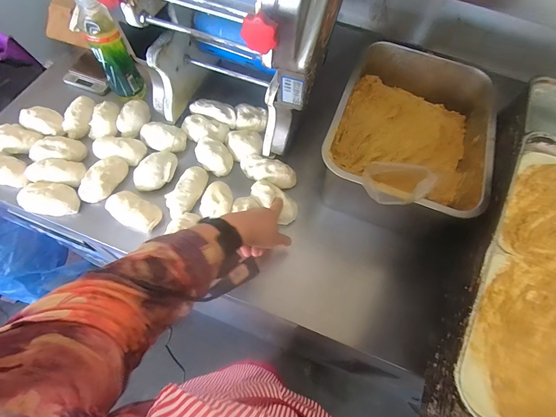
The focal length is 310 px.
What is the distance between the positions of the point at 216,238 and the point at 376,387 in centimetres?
103.8

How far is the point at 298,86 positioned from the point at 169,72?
0.274m

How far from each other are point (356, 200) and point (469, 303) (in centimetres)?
28.1

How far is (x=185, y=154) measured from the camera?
2.185 ft

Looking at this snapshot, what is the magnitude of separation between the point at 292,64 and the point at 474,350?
0.403 m

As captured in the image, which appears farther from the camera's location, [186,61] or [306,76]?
[186,61]

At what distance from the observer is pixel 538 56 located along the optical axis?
77.8 centimetres

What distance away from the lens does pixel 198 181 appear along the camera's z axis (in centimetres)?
59.6

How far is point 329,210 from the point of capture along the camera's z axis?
608 mm

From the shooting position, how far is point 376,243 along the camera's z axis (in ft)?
1.879

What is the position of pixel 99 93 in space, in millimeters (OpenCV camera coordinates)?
(-411, -265, 723)

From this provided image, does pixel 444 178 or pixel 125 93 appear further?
pixel 125 93

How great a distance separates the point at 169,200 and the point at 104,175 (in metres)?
0.129

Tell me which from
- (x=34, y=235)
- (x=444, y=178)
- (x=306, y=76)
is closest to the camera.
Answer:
(x=306, y=76)

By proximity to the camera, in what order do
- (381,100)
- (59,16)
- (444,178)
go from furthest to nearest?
(59,16)
(381,100)
(444,178)

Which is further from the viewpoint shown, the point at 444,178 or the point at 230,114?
the point at 230,114

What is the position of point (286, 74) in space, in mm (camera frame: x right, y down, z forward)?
(12, -188, 439)

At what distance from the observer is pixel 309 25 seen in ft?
1.315

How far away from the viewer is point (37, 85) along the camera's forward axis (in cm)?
73.3

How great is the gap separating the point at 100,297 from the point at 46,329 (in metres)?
0.055

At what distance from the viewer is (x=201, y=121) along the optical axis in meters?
0.658

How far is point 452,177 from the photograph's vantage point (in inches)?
22.42

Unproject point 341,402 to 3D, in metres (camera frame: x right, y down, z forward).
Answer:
(0.232, 0.716, 1.156)
